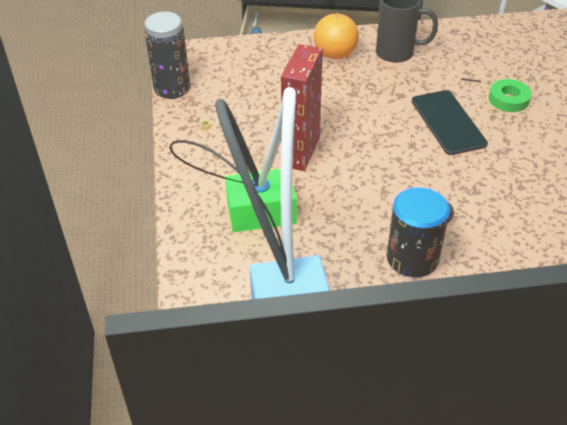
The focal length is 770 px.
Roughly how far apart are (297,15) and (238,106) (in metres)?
1.609

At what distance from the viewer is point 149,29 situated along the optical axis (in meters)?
1.250

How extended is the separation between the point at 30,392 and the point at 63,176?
1268 mm

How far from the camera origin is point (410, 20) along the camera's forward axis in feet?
4.451

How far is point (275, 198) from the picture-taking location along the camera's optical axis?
1093mm

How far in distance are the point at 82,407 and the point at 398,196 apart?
1.141 meters

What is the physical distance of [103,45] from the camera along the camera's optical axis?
3064 millimetres

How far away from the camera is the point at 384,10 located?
135.6 centimetres

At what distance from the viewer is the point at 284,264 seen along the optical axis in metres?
0.878

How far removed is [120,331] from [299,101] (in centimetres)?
57.1

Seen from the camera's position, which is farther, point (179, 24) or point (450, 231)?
point (179, 24)

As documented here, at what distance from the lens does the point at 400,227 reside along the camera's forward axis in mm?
1006

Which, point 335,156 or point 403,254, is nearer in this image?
point 403,254

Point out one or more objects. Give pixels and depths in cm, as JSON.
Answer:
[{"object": "can", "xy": [417, 231], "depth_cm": 99.2}]

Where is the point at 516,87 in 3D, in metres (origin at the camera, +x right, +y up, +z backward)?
(0.403, 0.217, -1.330)

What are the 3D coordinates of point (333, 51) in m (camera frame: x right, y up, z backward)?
(0.090, 0.289, -1.385)

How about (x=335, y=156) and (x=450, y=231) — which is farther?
(x=335, y=156)

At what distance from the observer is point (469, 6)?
3240 mm
